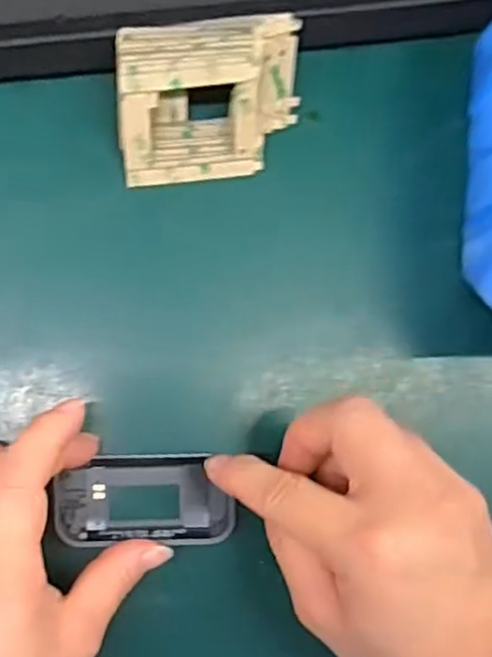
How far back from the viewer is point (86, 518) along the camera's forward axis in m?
0.282

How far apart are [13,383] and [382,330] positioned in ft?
0.530

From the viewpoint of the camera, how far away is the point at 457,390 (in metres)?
0.322

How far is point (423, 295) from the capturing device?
325 mm

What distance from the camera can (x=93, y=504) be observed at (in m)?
0.282

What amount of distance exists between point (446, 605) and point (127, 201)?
199 millimetres

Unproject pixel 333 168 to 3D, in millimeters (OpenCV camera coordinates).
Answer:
(34, -62, 321)

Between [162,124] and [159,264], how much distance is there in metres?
0.053

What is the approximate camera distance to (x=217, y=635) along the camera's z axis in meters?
0.274

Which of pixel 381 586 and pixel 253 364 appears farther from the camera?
pixel 253 364

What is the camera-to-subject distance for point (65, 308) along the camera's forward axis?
295mm

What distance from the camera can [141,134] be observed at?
0.296 m

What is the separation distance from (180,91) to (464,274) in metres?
0.139

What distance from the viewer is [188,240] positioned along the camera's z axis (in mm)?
312

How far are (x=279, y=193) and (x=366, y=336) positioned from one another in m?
0.071

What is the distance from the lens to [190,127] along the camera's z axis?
0.307 meters

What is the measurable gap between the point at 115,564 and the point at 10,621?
58 mm

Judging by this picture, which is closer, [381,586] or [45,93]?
[381,586]

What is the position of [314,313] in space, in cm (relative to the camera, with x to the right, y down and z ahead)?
(2.8, -0.3, 32.0)

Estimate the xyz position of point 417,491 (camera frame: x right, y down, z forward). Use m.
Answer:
(0.055, 0.054, 0.228)
